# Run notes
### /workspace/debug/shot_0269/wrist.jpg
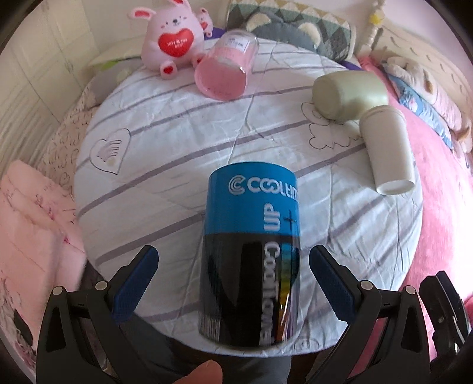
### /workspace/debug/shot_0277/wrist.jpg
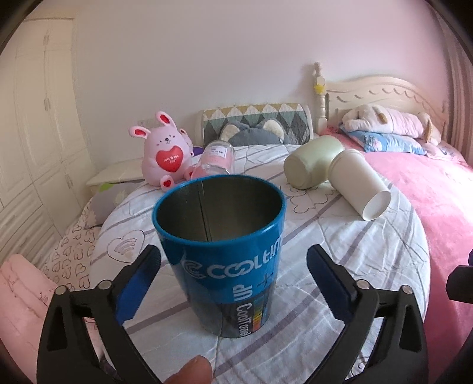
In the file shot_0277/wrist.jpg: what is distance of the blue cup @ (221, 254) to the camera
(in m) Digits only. 0.064
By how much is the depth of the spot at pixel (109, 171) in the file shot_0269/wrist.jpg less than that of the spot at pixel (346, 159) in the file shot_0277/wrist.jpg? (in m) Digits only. 0.055
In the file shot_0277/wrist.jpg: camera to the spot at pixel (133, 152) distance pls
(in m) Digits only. 1.461
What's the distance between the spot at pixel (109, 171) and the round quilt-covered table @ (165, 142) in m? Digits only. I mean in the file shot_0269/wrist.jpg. 0.073
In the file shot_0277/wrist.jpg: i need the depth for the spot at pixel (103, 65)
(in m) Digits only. 1.018
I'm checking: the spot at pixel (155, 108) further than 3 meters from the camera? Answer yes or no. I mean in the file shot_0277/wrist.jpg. no
